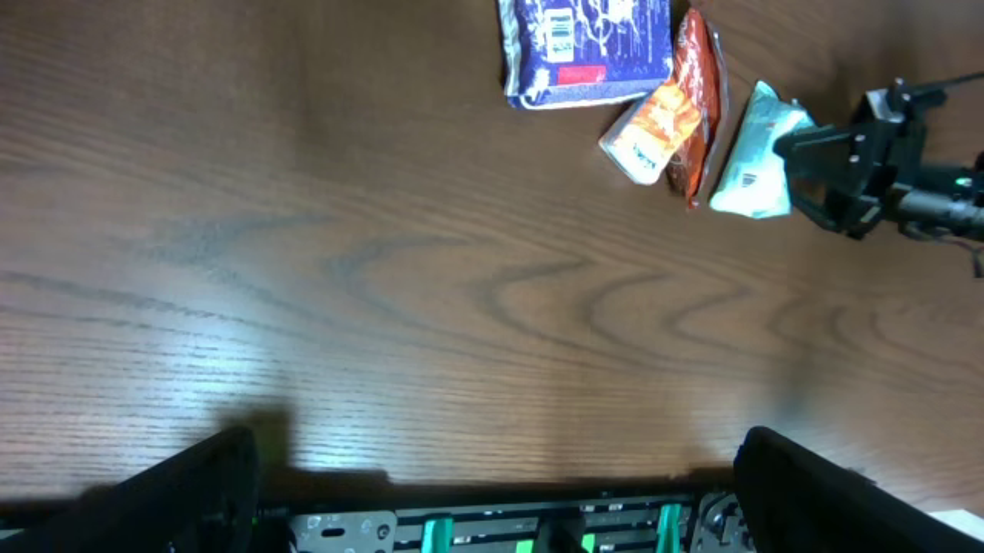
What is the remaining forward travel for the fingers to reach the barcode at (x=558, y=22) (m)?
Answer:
Roughly 0.309 m.
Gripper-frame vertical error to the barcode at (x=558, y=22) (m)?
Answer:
For the arm to point straight at the barcode at (x=558, y=22), its up/down shift in the gripper frame is 0.080 m up.
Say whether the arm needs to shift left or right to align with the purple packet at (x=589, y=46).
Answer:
Right for the purple packet at (x=589, y=46).
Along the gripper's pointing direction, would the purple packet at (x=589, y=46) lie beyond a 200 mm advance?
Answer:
Yes.
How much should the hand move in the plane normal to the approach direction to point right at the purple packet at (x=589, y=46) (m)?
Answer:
You'd move 0.066 m to the right and 0.064 m up.
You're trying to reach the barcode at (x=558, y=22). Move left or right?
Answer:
I'm going with right.
